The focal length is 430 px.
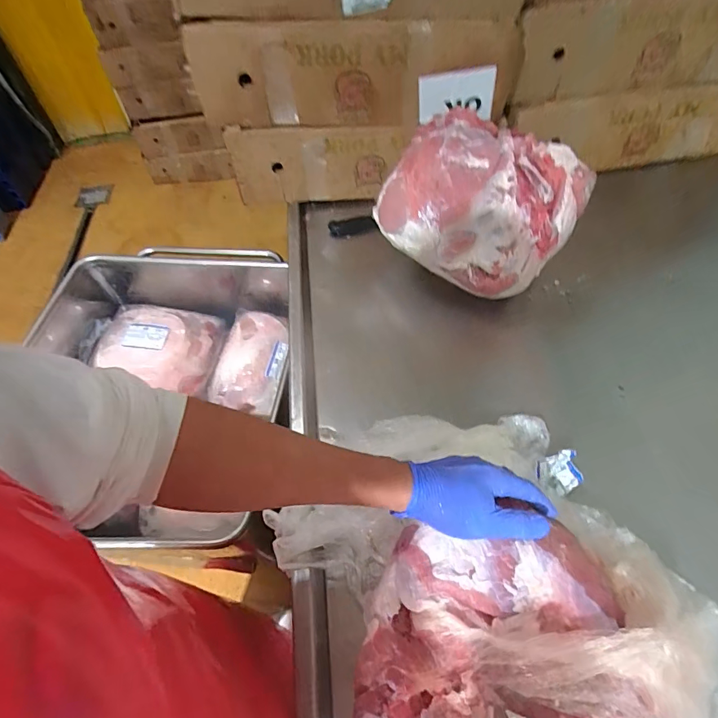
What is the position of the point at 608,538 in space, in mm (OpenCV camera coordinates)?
(286, 206, 491)

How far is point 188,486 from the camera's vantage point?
1.190 feet

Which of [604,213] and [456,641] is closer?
[456,641]

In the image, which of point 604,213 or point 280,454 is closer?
point 280,454

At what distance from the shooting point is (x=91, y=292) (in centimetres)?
120.1

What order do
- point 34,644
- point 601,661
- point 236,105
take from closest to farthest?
point 34,644, point 601,661, point 236,105

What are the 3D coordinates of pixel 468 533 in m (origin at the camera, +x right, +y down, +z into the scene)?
(0.099, 0.159, 0.390)

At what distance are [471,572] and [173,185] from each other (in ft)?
8.472

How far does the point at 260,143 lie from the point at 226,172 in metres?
1.703

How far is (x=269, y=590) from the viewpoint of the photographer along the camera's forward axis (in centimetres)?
143.5

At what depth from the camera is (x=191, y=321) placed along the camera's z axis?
1.187m

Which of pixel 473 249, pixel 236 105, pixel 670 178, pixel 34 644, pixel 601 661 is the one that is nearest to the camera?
pixel 34 644

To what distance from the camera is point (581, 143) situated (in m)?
0.923

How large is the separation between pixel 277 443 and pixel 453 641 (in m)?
0.224

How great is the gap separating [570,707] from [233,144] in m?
0.957

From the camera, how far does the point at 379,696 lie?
36.5 cm

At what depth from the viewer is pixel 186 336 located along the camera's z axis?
1.165 meters

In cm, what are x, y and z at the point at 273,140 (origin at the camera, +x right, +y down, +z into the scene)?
(-16.7, -42.6, 83.5)

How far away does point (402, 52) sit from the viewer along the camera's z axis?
2.364 feet

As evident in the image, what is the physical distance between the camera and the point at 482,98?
79.0 centimetres

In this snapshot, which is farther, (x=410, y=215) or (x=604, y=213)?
(x=604, y=213)

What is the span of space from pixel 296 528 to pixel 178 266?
825 millimetres

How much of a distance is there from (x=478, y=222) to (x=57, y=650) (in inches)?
27.53
